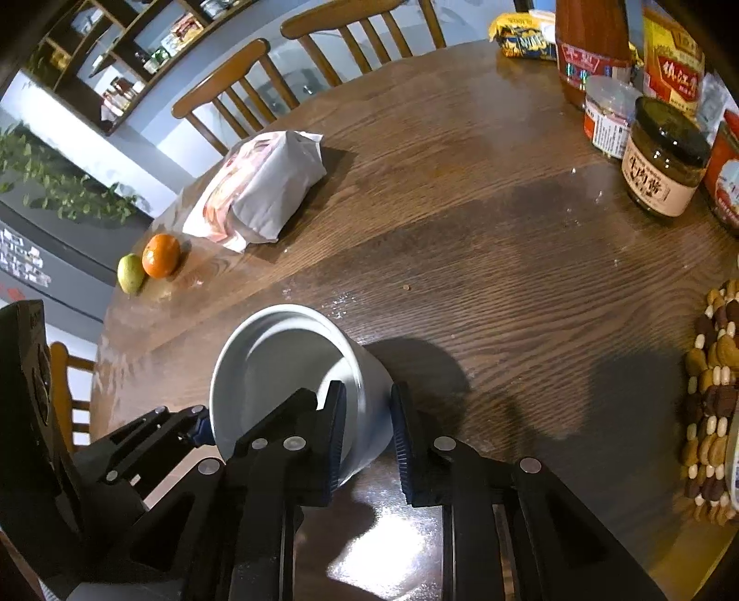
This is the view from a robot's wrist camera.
How far is the surface at (295, 411) from where the picture was taken? I need it in meters.
0.112 meters
Does the camera see the surface at (207, 352) at a greater distance than the surface at (483, 330)?
Yes
What depth would a depth sensor at the camera report for the surface at (433, 161)? I need it in meters.
0.201 meters
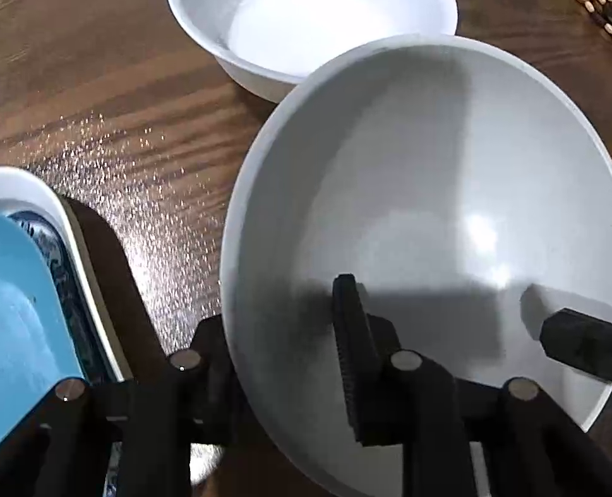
How far is the surface at (222, 5) from where the picture was taken? I need it in meters.
0.146 meters
Does the camera see the surface at (602, 259) at a greater distance than the surface at (47, 96)?
No
What depth would a depth sensor at the camera report for the surface at (345, 40)? I need it in meters.
0.166 meters
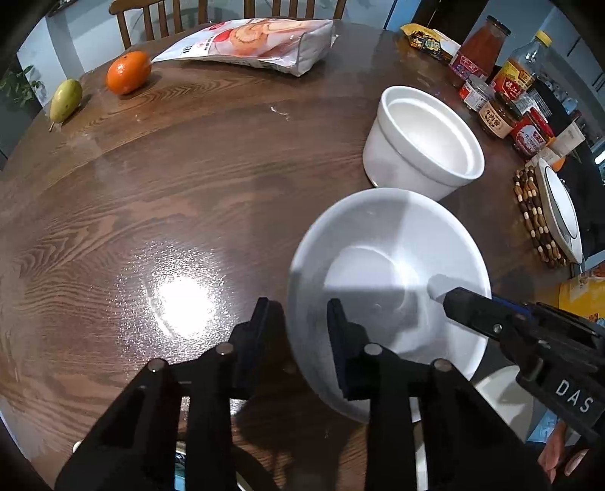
How far is the surface at (278, 416) from where the picture was taken? I need it in meters.
0.112 meters
Does the camera see the surface at (129, 266) at a greater distance than the surface at (403, 372)?
Yes
What depth would a depth sensor at the camera report for the surface at (170, 188)? I need it in meters.
0.148 meters
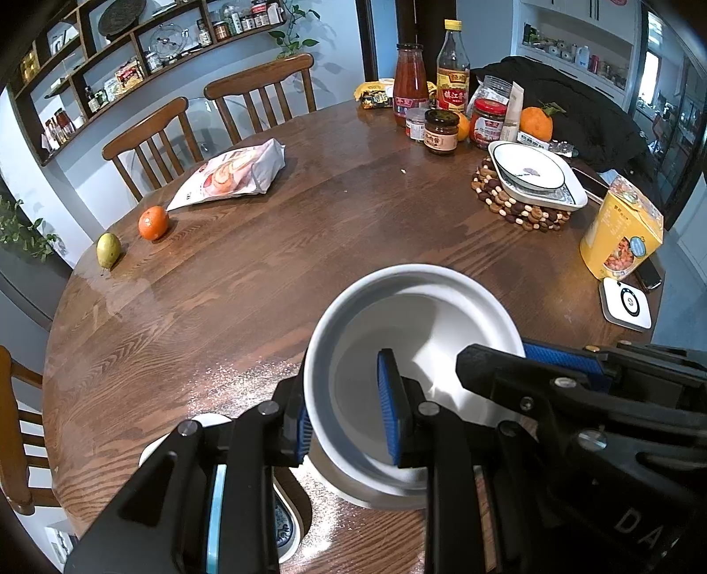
How far is the surface at (273, 366) from where the picture was taken? I need it in meters.
0.244 meters
Does the camera see the surface at (237, 281) at a greater distance than the surface at (196, 367)?
Yes
What depth would a depth sensor at the camera report for the surface at (195, 266)? I need it in meters.
0.332 meters
